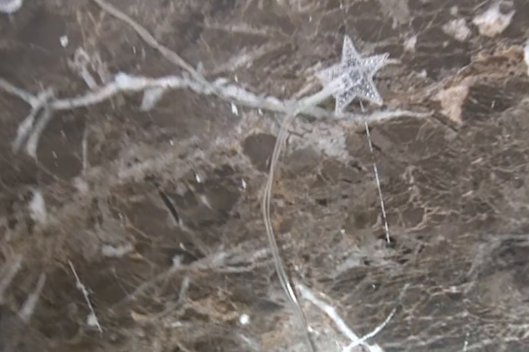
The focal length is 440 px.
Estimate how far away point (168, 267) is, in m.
0.200
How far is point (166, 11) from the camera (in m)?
0.209
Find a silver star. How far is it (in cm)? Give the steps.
Position in the image: (348, 77)
Edges: (338, 112), (364, 56)
Span in pixels = sqrt((364 - 338)^2 + (112 - 56)^2) = 62 px
Actual span: about 2.6 cm
Distance = focal length * actual span / span in pixels = 440 * 2.6 / 62 = 18.5 cm
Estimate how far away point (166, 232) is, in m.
0.201
